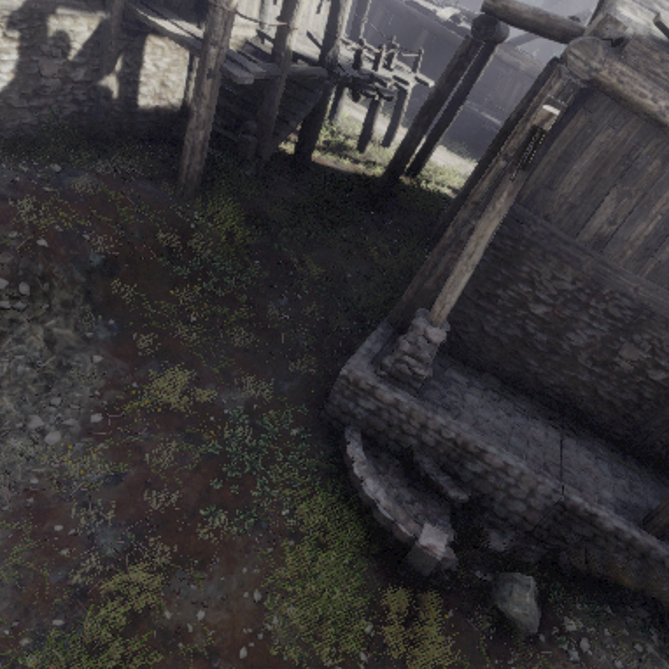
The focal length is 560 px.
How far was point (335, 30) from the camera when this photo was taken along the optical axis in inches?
530

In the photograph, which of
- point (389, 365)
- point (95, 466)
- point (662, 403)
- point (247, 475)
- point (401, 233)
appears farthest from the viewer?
point (401, 233)

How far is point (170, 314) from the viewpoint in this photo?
399 inches

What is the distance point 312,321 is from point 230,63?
16.2ft

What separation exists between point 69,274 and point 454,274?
6146 mm

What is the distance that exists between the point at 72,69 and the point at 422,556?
10.1m

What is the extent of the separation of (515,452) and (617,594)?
2.97 m

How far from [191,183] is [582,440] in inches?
354

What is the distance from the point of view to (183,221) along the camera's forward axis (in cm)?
1105

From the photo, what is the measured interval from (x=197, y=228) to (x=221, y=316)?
6.16ft

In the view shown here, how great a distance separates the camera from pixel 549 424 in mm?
10241

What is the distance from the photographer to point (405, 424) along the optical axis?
9.02m

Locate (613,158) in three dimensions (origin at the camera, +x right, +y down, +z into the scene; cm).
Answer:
(448, -280, 872)

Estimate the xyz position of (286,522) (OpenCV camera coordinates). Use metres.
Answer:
(-0.68, 2.75, 8.14)

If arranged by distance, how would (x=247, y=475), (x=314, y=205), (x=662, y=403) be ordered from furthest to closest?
(x=314, y=205) > (x=662, y=403) > (x=247, y=475)

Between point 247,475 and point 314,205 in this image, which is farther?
point 314,205

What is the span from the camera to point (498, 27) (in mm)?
13075

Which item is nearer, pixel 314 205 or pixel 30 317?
pixel 30 317

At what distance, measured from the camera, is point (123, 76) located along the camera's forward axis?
37.7 ft

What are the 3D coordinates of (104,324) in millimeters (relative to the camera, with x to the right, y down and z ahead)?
(-3710, -137, 9437)

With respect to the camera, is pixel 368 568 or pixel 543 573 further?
pixel 543 573

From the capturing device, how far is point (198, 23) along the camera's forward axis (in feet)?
41.0

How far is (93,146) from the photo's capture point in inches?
449
